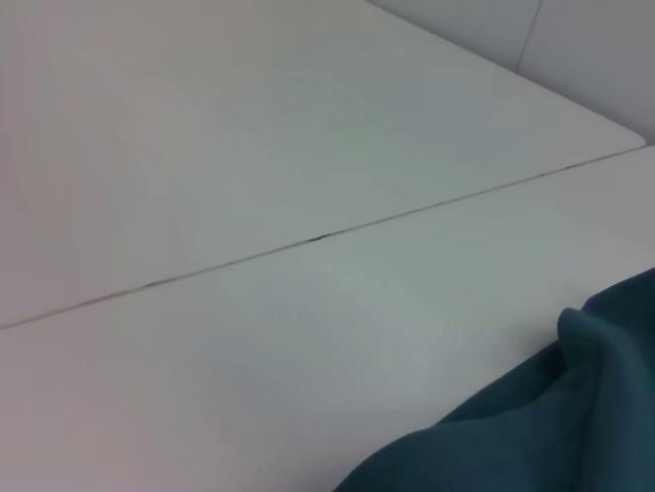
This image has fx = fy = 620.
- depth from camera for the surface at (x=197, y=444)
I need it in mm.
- Approximately 246 mm.
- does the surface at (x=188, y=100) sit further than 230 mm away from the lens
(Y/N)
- Y
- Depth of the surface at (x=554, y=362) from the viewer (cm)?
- Close to 29.9 cm.
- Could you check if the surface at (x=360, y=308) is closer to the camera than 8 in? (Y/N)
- N
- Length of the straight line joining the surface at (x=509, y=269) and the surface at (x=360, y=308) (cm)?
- Just about 11.8 cm.
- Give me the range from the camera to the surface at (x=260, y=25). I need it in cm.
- Roughly 73.3 cm from the viewpoint.
